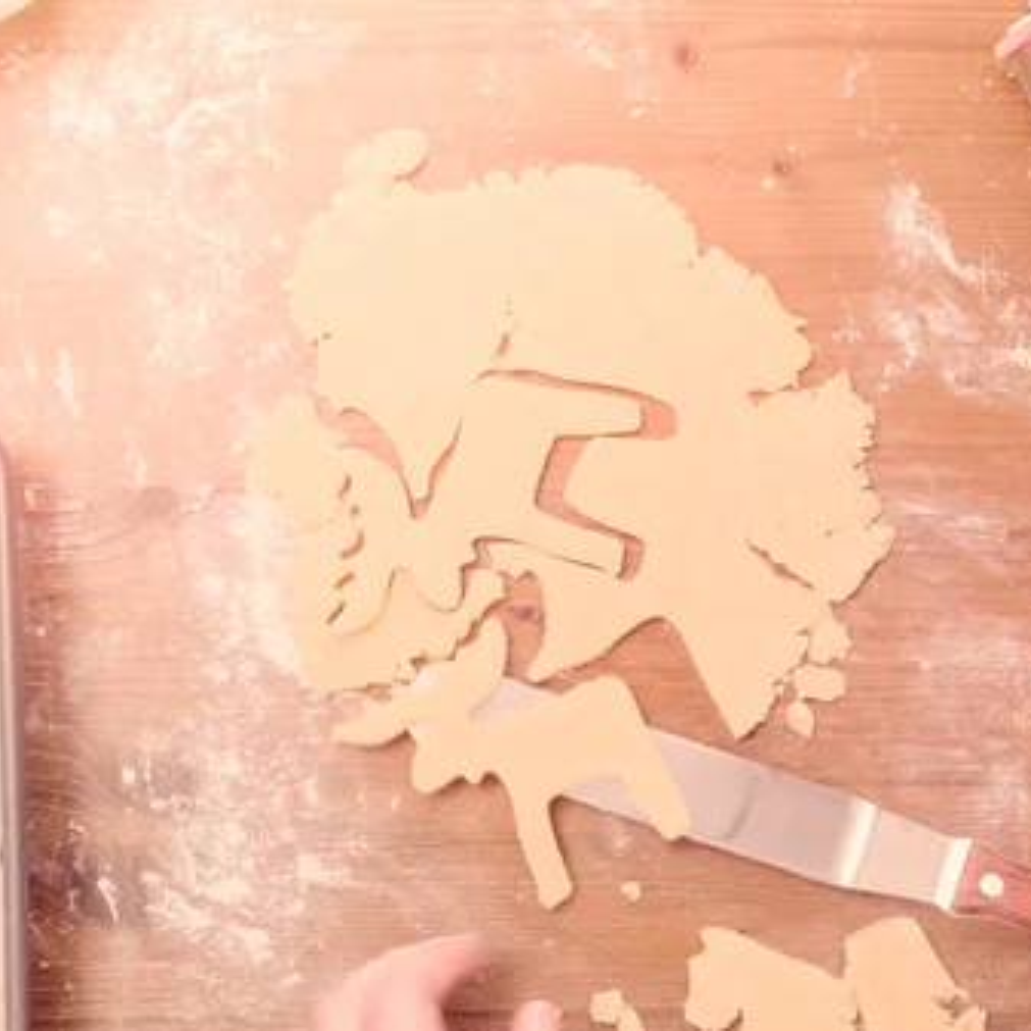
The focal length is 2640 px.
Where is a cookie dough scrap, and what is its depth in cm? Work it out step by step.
Location: (601, 328)
Endpoints: (338, 200), (845, 634)
Span in the image = √((845 − 338)² + (634 − 200)²) = 667 px
Actual span ≈ 22.2 cm
Distance = focal length × actual span / span in the image = 2640 × 22.2 / 667 = 87.9 cm
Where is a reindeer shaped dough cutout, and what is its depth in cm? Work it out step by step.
Location: (524, 748)
Endpoints: (374, 702), (686, 806)
Span in the image = √((686 − 374)² + (806 − 702)²) = 329 px
Actual span ≈ 10.7 cm
Distance = focal length × actual span / span in the image = 2640 × 10.7 / 329 = 85.9 cm
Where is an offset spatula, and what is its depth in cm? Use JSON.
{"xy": [830, 833], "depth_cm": 85.7}
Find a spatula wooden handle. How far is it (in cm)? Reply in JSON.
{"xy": [1020, 897], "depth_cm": 84.9}
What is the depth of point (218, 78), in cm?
88.7
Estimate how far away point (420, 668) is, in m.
0.862
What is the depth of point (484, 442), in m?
0.875
